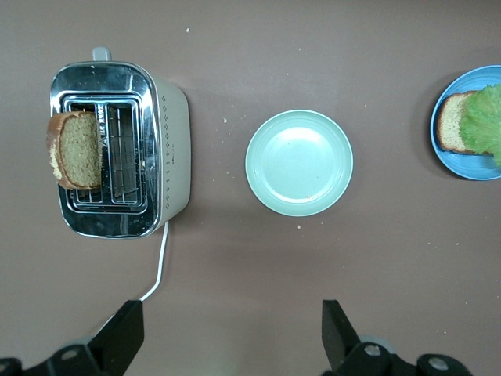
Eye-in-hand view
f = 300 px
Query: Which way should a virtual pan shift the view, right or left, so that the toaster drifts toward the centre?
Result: Left.
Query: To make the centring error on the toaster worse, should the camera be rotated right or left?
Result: Right.
